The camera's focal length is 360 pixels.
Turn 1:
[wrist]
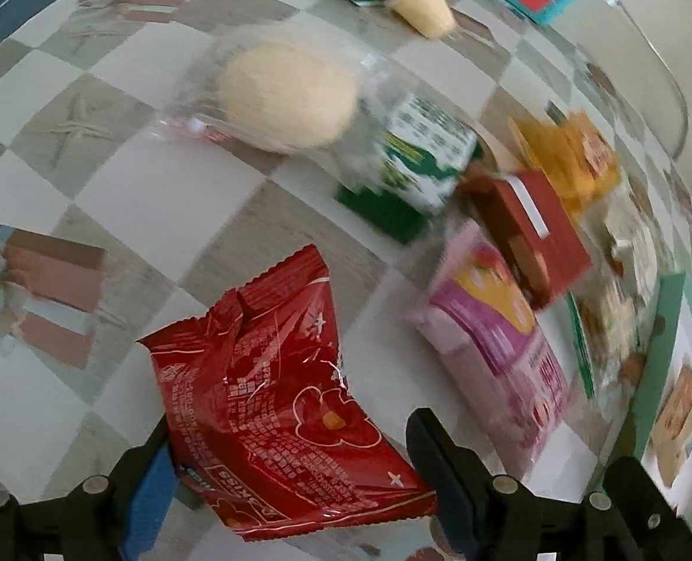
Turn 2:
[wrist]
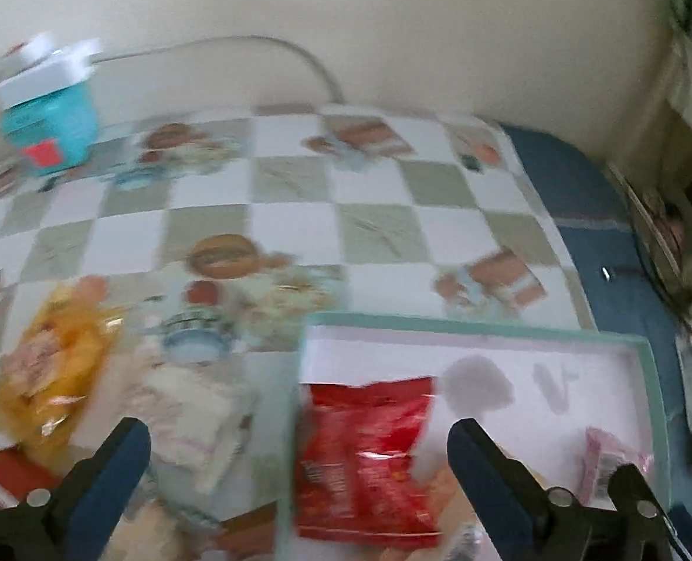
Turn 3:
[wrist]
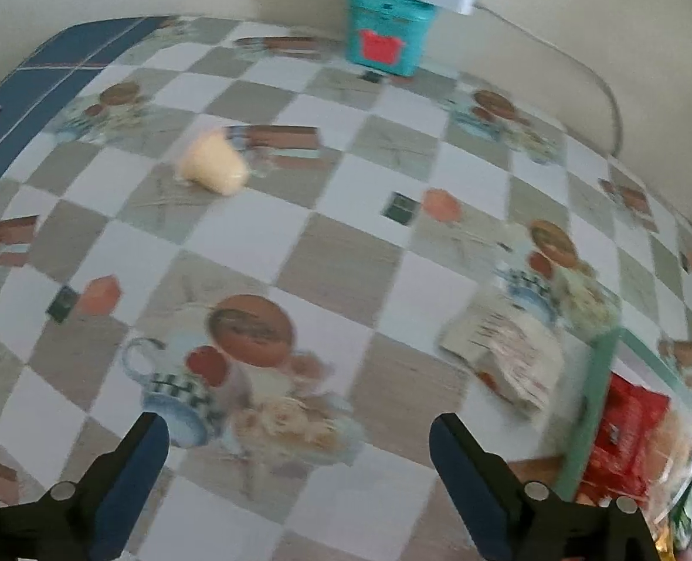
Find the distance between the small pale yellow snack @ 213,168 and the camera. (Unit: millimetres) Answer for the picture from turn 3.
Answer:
214 mm
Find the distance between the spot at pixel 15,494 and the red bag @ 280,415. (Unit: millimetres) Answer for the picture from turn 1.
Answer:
134 mm
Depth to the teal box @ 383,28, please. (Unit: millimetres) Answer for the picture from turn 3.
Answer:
279 mm
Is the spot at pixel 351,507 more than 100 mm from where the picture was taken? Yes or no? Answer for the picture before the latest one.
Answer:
yes
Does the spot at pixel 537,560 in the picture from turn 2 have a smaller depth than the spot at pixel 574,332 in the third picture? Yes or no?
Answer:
yes
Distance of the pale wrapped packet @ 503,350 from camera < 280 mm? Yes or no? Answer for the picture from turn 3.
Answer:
yes
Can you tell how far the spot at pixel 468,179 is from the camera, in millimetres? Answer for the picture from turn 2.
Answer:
324 mm
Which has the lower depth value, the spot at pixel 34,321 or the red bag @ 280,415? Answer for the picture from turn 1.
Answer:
the red bag @ 280,415
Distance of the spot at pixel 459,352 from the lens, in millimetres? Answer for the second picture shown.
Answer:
222 mm
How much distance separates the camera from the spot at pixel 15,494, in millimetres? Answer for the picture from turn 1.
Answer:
82 mm
